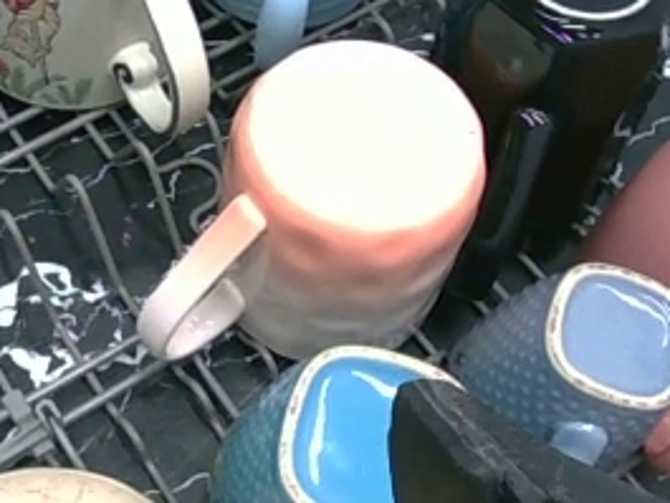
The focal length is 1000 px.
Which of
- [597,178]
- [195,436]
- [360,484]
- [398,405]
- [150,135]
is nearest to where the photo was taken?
[398,405]

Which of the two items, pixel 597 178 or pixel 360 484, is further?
pixel 597 178

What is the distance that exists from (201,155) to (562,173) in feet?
0.492

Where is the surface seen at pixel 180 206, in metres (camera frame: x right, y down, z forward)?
(-0.065, -0.019, 0.415)

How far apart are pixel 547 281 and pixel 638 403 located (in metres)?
0.047

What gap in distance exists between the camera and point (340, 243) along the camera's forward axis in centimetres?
31.3

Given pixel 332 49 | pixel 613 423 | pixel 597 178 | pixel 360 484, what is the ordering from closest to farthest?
pixel 360 484 < pixel 613 423 < pixel 332 49 < pixel 597 178

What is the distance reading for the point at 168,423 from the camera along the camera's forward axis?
1.201 ft

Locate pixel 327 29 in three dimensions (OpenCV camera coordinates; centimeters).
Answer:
(-0.4, -10.2, 46.7)

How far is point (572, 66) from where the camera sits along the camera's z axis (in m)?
0.336

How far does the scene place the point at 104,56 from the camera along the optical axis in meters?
0.393

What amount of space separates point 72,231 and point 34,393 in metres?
0.075

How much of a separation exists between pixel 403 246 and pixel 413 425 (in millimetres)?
183

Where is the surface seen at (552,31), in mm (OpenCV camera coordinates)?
(68, -70, 330)

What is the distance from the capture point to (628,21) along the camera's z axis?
329 mm

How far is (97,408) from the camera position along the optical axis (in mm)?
364

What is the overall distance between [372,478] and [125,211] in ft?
0.657

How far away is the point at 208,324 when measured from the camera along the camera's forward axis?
0.345 meters

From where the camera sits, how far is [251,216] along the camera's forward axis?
0.314 meters

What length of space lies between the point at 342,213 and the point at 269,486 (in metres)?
0.090

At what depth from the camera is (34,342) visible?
37.5 centimetres

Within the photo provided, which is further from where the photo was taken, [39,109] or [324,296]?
[39,109]

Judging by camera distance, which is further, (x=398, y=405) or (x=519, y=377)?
(x=519, y=377)
